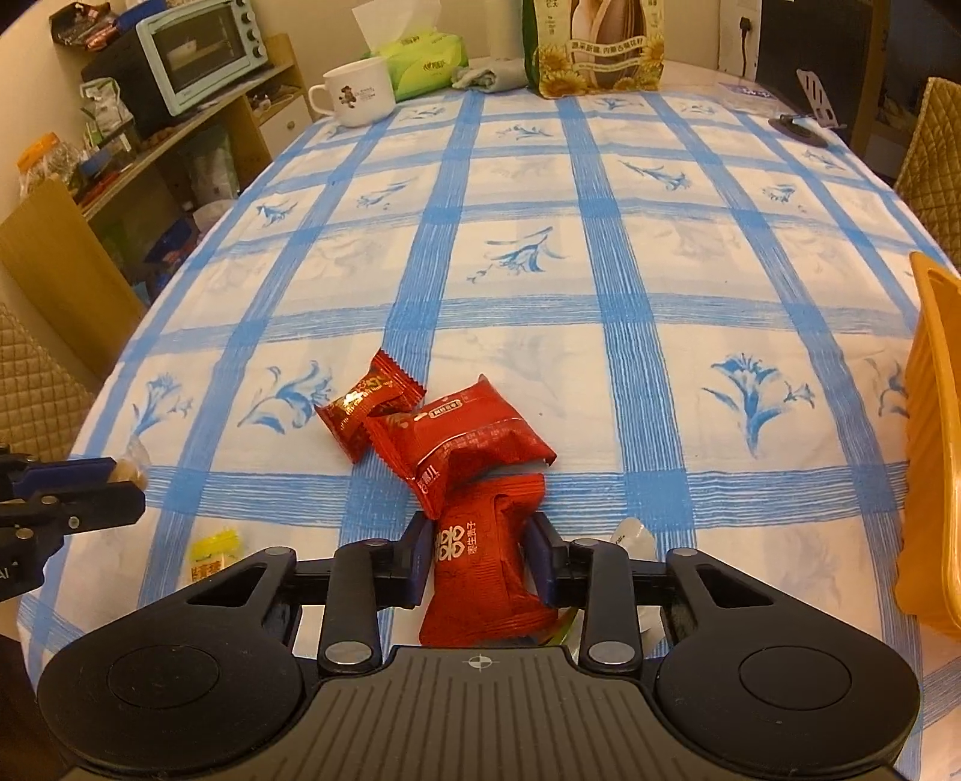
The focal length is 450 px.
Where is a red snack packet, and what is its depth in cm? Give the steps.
Location: (468, 432)
Endpoints: (394, 472), (518, 412)
Size in the image = sqrt((518 - 394)^2 + (472 - 412)^2) = 138 px
Actual size ≈ 5.5 cm
Depth = focal length * actual size / size in the image = 450 * 5.5 / 138 = 17.9 cm
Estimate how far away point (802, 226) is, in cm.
26.8
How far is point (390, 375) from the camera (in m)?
0.207
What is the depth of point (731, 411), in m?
0.190
